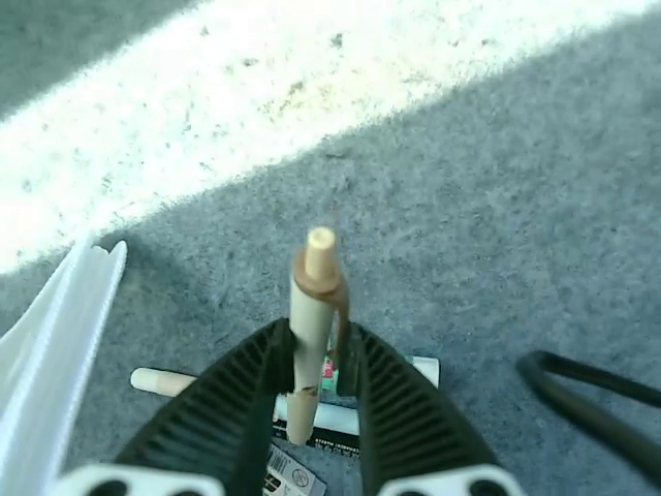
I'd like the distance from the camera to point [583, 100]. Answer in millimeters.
183 mm.

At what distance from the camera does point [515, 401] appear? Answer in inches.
8.8 in.

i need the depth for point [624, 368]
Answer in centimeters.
21.0 cm.

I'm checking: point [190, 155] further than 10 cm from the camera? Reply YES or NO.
YES.

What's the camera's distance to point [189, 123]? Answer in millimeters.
211 mm.

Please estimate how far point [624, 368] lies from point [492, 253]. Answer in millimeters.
80 mm.

